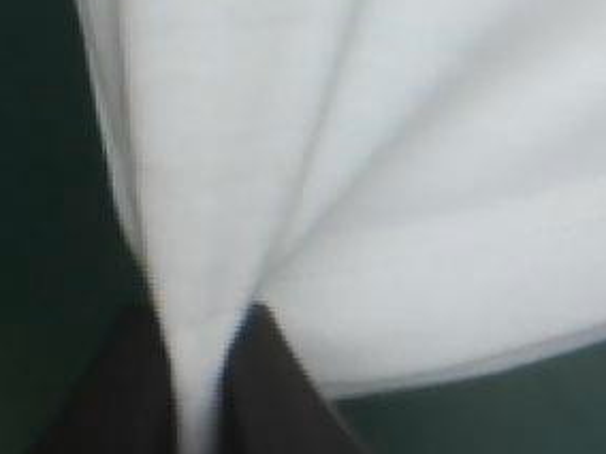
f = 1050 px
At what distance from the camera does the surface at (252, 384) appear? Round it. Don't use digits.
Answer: Ten centimetres
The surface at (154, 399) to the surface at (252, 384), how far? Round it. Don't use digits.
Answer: One centimetre
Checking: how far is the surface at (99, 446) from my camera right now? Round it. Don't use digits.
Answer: Nine centimetres
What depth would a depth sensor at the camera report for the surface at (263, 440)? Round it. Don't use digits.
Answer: Nine centimetres
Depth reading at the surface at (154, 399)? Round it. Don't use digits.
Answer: Ten centimetres
